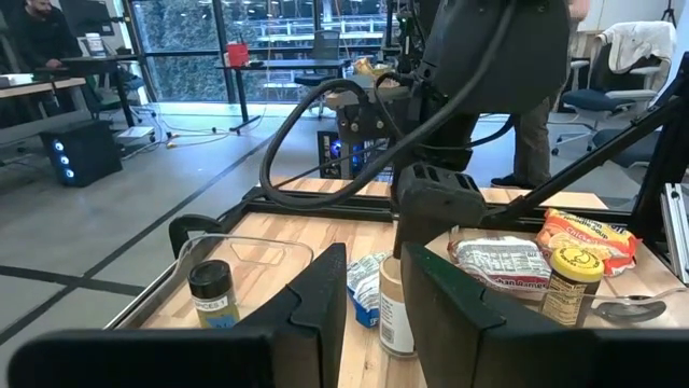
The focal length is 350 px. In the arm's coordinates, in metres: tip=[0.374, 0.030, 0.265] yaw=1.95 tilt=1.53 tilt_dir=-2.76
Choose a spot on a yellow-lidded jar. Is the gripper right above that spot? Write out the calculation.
Yellow-lidded jar: at (577, 267)
Going straight down, the gripper lands: below the picture
Gap right in the picture ≈ 0.226 m
Gap up in the picture ≈ 0.217 m
Picture right, in the arm's axes = (cos(yaw), sin(yaw)) = (cos(1.95), sin(1.95)) = (-0.370, 0.929)
Picture up, in the arm's axes = (-sin(yaw), cos(yaw)) = (-0.929, -0.370)
Move = gap right · picture right + gap up · picture up = 0.226 · (-0.370, 0.929) + 0.217 · (-0.929, -0.370) = (-0.285, 0.130) m
Goal = tip + move = (0.374, 0.030) + (-0.285, 0.130) = (0.089, 0.160) m
Distance to move = √((-0.285)² + 0.130²) = 0.313 m
Lined up (within 0.02 m)? 0.313 ≥ 0.02, so no
